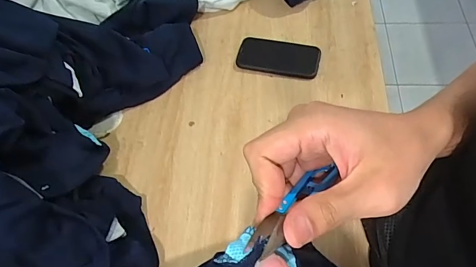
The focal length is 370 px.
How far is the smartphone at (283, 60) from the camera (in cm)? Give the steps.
Edges: (237, 52), (319, 64)
Physical span across the view ~ 15.8 cm
Span in pixels = sqrt((319 - 237)**2 + (64 - 52)**2) = 83 px
Depth = focal length * physical span / span in pixels = 370 * 15.8 / 83 = 70.4 cm
